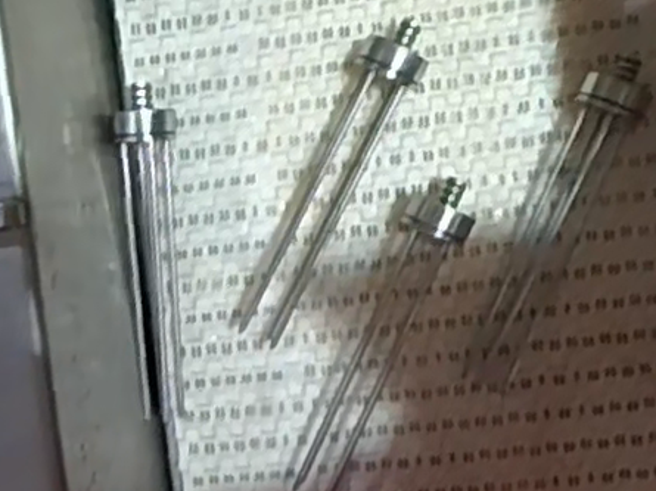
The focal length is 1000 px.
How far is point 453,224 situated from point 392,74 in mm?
90

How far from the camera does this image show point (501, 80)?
1.904ft

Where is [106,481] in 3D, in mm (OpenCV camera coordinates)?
(-116, 123, 520)

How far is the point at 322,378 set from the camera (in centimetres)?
59.4

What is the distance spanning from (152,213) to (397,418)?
18.8 centimetres

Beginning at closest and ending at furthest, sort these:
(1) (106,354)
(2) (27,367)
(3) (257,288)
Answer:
(2) (27,367)
(1) (106,354)
(3) (257,288)

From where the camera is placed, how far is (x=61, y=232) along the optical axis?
0.474 meters

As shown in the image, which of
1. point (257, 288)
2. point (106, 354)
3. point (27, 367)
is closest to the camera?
point (27, 367)

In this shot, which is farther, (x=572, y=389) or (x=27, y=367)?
(x=572, y=389)

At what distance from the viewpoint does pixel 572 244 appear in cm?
57.8

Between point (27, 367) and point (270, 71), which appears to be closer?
point (27, 367)

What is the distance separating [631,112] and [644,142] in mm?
38

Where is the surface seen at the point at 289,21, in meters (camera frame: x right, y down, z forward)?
(-0.023, -0.133, 0.591)

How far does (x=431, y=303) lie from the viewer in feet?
1.934

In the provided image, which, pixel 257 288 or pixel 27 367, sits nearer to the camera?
pixel 27 367

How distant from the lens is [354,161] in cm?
58.7

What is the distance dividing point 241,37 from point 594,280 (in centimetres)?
25.0

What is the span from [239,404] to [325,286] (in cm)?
8.9

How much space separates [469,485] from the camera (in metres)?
0.593

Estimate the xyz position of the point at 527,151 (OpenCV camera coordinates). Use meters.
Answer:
(0.114, -0.054, 0.580)

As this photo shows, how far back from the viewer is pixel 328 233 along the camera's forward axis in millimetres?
591

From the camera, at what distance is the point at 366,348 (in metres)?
0.592

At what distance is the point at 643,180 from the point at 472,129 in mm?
99
